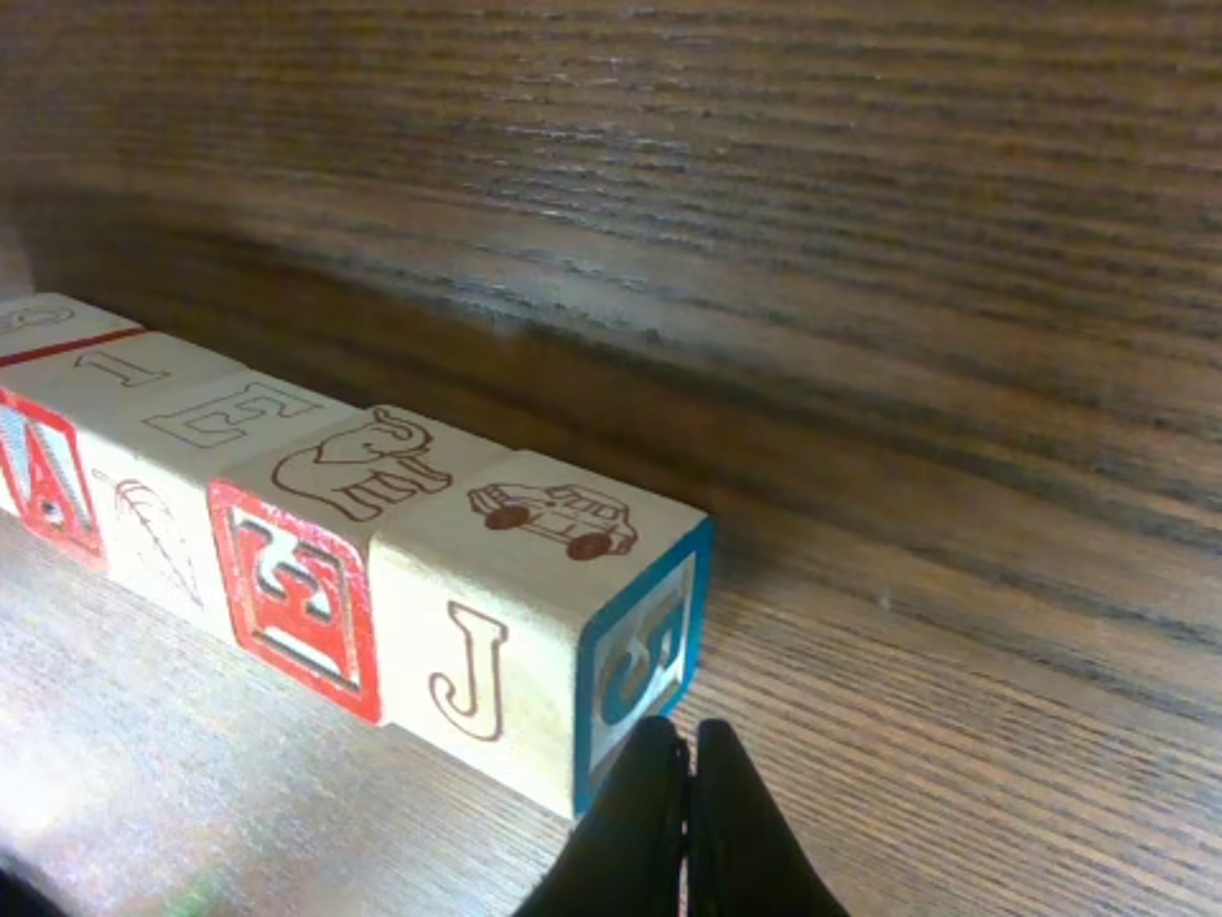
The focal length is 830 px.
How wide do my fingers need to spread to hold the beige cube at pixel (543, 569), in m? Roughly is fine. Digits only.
0.04
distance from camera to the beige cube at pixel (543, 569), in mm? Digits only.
93
